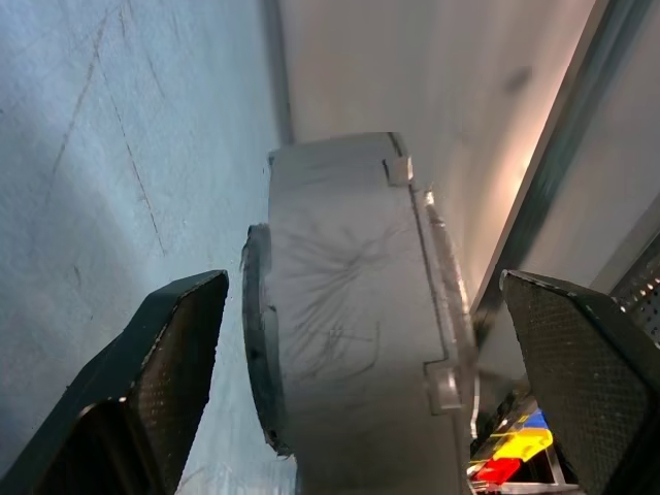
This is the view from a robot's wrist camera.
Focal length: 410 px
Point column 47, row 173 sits 12 cm from the camera.
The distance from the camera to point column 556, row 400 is 8 cm.
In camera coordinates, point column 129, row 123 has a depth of 18 cm.
